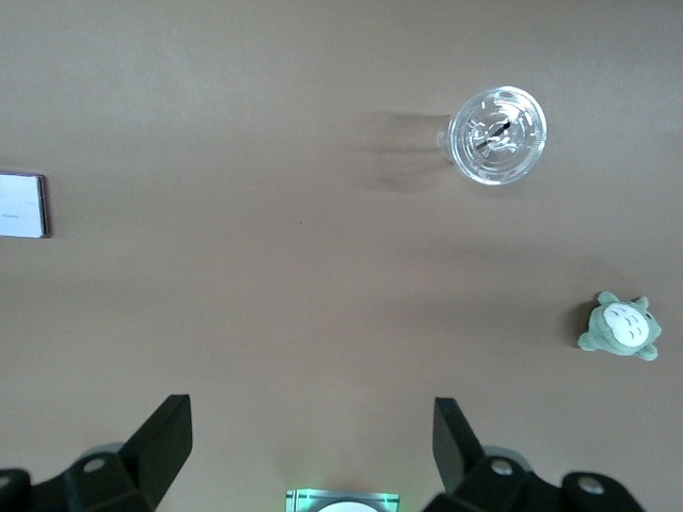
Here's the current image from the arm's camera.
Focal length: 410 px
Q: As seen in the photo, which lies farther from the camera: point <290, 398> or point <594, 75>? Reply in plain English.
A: Looking at point <290, 398> and point <594, 75>, the one further back is point <290, 398>.
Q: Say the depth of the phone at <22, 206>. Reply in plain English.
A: Along the camera's viewing axis, the phone at <22, 206> is 0.546 m out.
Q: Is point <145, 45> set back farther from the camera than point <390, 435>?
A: No
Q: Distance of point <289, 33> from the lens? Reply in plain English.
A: Point <289, 33> appears at a camera distance of 0.517 m.
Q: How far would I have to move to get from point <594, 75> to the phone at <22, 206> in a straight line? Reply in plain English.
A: From point <594, 75> to the phone at <22, 206> it is 0.779 m.
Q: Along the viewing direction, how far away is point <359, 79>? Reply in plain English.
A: The distance between the camera and point <359, 79> comes out to 0.533 m.
